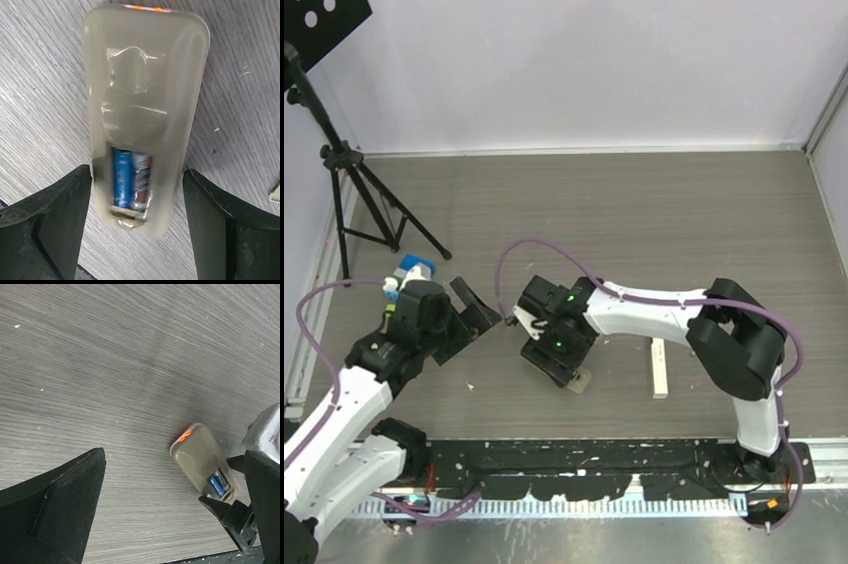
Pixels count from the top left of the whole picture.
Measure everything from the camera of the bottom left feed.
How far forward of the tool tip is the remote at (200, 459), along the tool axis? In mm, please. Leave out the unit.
68
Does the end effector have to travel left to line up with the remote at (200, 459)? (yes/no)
no
